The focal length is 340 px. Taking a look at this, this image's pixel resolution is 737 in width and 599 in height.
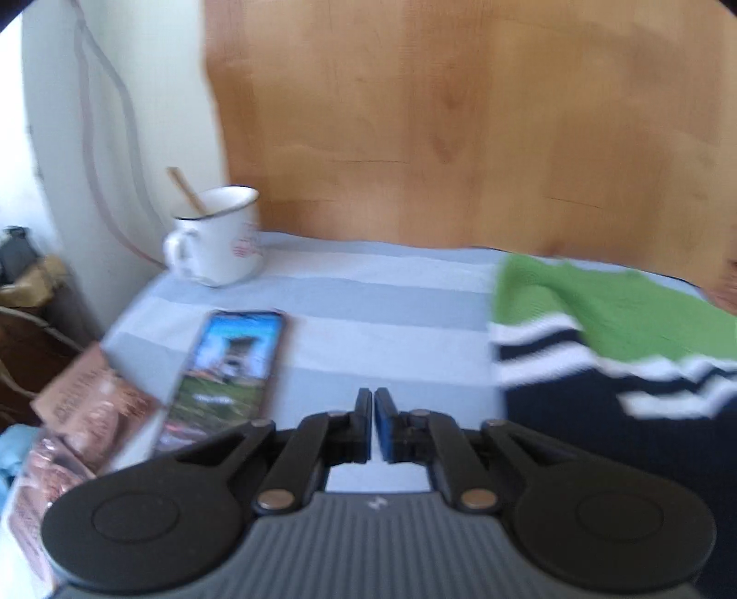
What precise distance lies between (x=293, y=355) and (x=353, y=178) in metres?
0.23

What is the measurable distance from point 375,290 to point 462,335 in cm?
11.0

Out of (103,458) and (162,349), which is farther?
(162,349)

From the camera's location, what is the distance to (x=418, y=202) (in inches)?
16.04

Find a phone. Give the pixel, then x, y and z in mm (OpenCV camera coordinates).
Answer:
[231, 364], at (-127, 43, 278)

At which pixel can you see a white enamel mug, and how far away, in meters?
(217, 240), 0.334 meters

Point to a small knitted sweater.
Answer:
(613, 369)

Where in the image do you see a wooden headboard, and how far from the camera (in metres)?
(461, 120), 0.339 metres

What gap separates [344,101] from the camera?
339 mm

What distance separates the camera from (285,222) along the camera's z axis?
0.45 meters

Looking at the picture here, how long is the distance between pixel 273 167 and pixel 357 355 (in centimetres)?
27.3

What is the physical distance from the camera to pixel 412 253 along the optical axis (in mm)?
423

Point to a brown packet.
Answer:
(83,415)

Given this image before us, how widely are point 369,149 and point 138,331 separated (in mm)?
343

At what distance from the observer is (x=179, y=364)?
0.29 meters

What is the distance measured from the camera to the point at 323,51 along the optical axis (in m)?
0.30

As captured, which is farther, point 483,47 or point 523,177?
point 523,177

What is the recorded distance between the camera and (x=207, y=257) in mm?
340

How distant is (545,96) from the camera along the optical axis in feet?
0.99

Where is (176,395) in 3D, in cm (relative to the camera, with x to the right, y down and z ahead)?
(-17.2, 6.8, 25.2)

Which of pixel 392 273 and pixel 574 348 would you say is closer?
pixel 574 348

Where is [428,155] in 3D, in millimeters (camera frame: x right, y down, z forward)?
(61, -188, 371)
